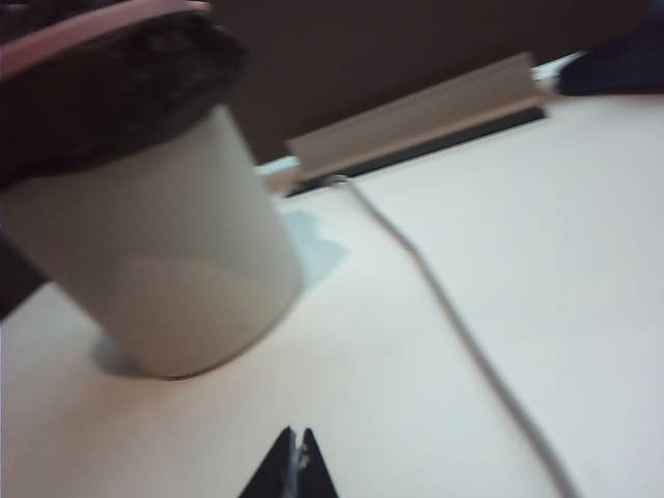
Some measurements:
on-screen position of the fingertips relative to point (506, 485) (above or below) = above
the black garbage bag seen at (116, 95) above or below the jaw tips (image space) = above
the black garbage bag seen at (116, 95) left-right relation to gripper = left
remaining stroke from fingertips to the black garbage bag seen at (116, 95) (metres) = 0.238
